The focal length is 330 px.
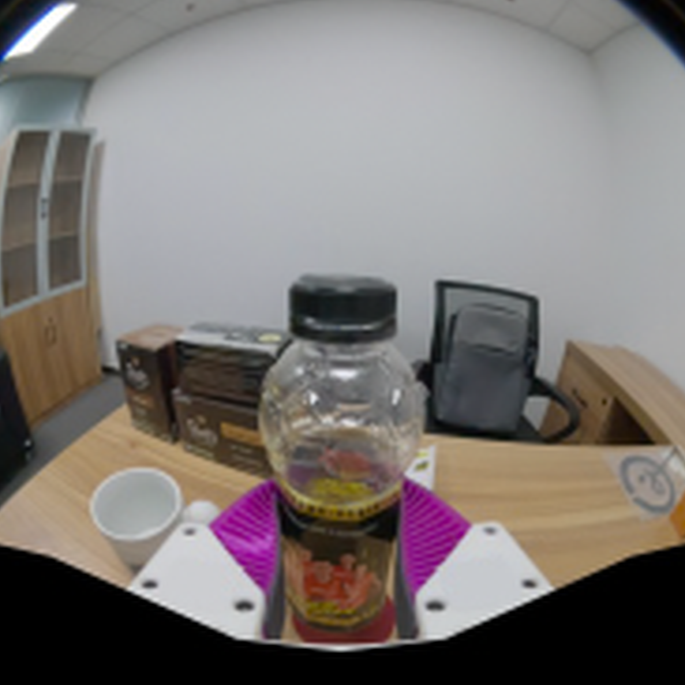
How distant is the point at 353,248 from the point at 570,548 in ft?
4.777

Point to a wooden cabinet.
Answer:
(50, 256)

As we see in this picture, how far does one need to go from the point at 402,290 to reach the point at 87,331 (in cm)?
211.4

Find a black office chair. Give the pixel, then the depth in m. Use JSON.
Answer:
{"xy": [488, 353], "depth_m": 0.992}

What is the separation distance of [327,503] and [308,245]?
1551 mm

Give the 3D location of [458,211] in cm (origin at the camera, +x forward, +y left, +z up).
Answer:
(136.6, -53.6, 61.2)

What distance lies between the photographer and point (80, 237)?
1588mm

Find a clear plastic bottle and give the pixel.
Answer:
(342, 443)

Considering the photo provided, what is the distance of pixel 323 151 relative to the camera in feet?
4.529

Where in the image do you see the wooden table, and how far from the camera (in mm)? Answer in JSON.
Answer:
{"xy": [522, 499], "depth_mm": 345}

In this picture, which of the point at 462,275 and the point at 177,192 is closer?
the point at 462,275

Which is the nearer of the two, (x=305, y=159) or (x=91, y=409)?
(x=305, y=159)

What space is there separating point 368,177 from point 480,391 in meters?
1.062

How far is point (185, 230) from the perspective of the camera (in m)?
1.625

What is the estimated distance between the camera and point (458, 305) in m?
1.148

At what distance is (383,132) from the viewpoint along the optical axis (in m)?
1.302

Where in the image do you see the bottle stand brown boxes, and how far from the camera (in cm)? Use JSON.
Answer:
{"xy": [204, 379], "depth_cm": 35.4}

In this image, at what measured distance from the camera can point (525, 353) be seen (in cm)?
101.1

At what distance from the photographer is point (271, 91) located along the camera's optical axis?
129.5 centimetres

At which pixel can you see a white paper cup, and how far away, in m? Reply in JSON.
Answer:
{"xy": [136, 514], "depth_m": 0.235}

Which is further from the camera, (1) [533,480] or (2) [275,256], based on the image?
(2) [275,256]

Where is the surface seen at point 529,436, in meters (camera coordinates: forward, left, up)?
(1.036, -0.696, -0.342)

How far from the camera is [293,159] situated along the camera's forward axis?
4.643 feet
